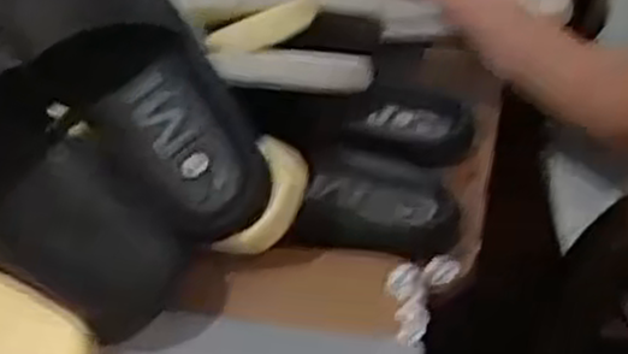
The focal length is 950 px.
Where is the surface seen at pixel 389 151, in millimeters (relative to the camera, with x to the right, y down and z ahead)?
(61, -22, 782)

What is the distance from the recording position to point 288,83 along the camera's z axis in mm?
682

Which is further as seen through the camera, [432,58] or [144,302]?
[432,58]

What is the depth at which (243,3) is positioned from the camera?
2.831 feet

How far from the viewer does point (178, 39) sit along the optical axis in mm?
650

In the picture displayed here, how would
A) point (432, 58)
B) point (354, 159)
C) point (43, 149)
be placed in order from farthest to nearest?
point (432, 58) > point (354, 159) > point (43, 149)

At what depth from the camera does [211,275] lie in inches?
25.18

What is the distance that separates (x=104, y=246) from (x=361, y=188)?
0.683 ft

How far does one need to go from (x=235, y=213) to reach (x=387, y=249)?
0.131 metres

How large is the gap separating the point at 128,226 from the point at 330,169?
0.190m

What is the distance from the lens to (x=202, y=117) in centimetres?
64.9

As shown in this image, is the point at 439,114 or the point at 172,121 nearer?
the point at 172,121

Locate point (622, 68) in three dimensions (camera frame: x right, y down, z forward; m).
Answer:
(0.259, -0.092, 0.805)

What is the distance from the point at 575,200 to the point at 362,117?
324 mm

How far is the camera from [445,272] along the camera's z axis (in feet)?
2.236

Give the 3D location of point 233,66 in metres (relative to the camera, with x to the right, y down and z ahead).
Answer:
(-0.059, -0.081, 0.692)

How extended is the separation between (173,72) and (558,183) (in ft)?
1.748

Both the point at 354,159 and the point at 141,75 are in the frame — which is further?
the point at 354,159

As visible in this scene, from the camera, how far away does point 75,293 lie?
61.3cm

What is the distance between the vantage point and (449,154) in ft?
2.580

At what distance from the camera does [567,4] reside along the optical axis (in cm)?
98.7

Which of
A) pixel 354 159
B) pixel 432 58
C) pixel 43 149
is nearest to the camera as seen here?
pixel 43 149

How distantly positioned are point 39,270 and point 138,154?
9.9cm
